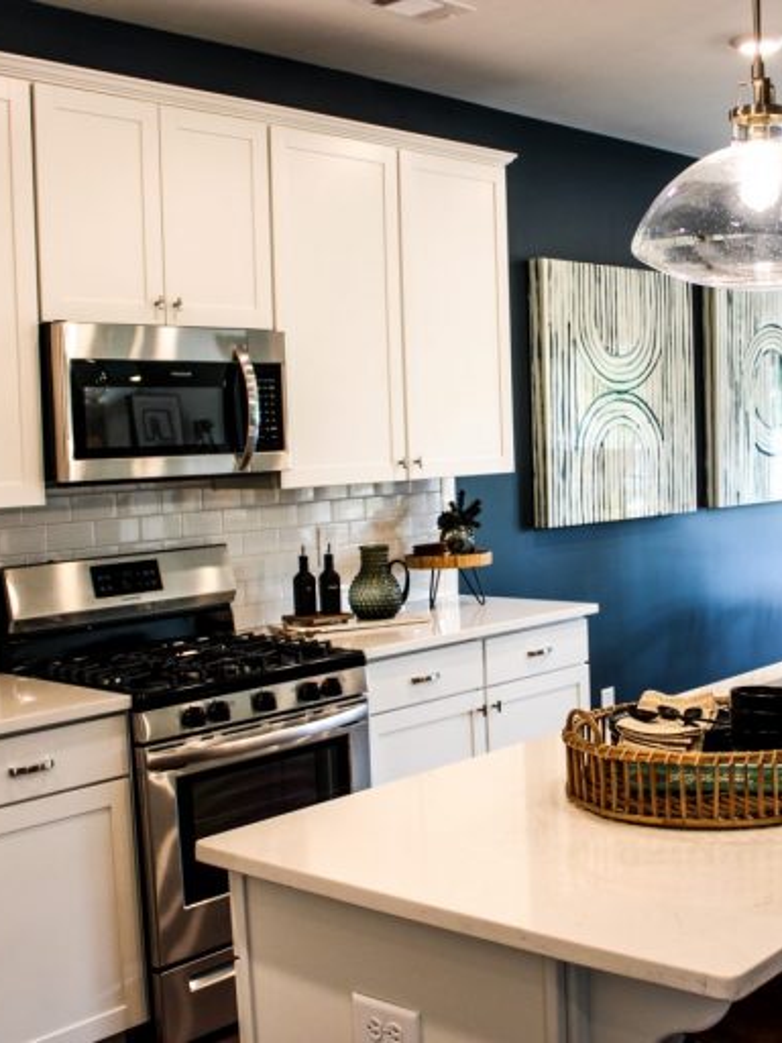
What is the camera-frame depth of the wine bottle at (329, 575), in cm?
420.7
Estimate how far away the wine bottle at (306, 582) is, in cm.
419.1
